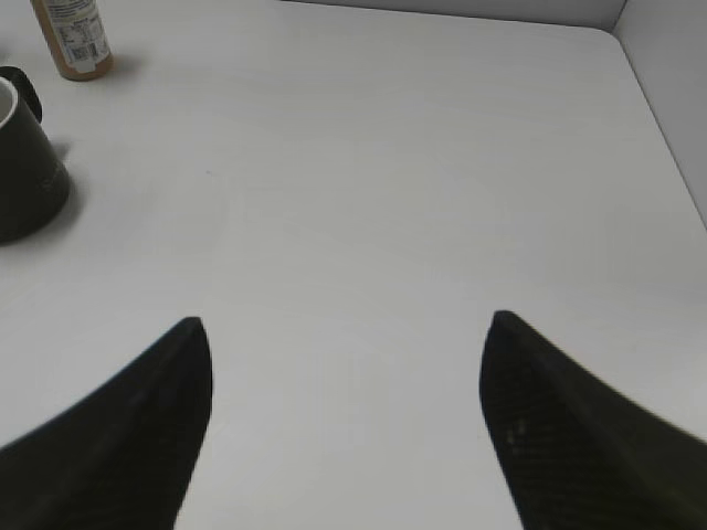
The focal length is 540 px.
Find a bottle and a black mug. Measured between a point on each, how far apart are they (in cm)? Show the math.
Bottle: pixel (72, 27), depth ≈ 47.4 cm
Black mug: pixel (33, 173), depth ≈ 37.2 cm
Offset in the image plane ≈ 14.3 cm
Depth offset = 47.4 − 37.2 = 10.2 cm
Straight-line distance = √(offset in the image plane² + depth offset²) = √(14.3² + 10.2²) = 17.6 cm
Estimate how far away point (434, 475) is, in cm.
31.0
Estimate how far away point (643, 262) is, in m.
0.415
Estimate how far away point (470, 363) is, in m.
0.354
